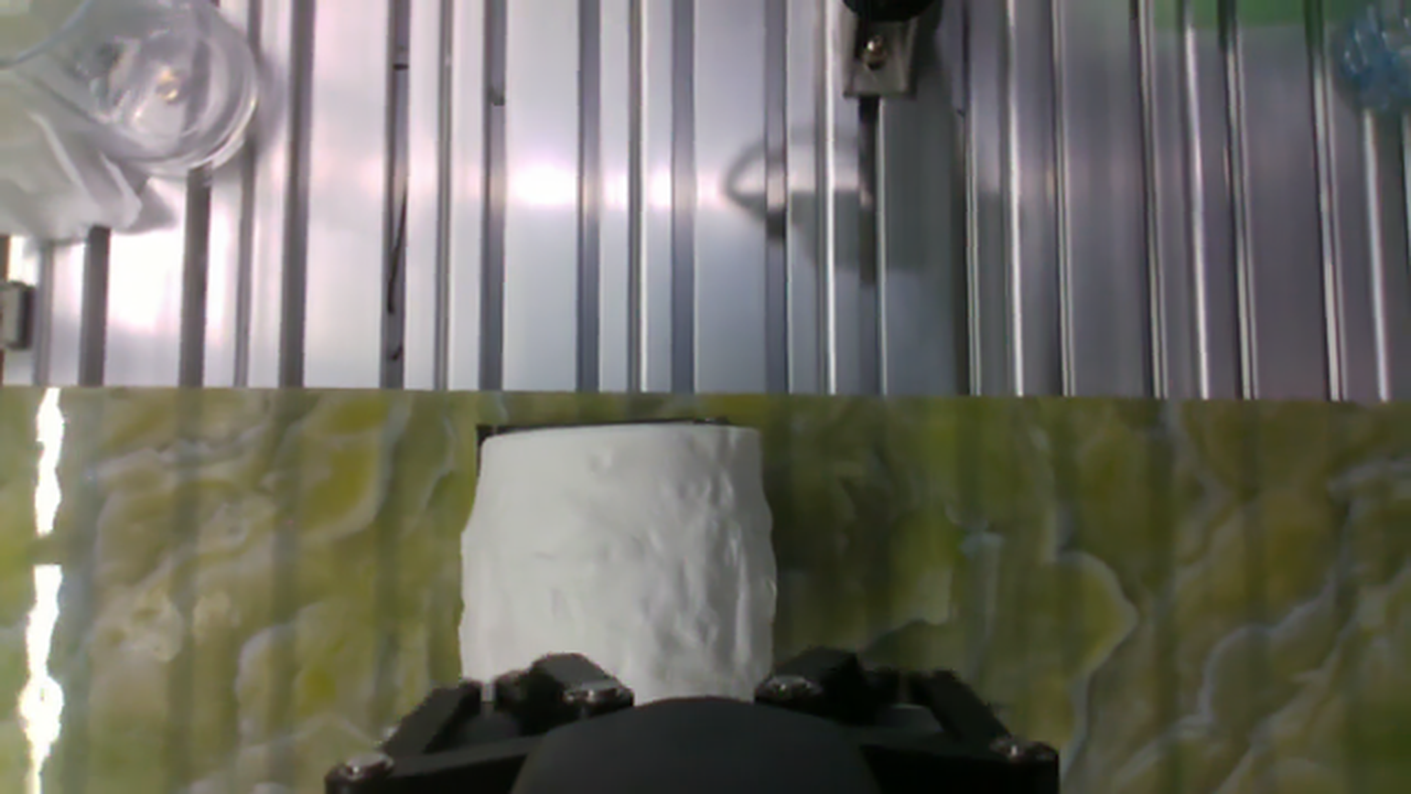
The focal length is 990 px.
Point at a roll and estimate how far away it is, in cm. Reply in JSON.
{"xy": [614, 541], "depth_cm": 29.1}
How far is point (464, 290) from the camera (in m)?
0.413
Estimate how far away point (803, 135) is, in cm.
42.6
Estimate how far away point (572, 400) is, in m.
0.409
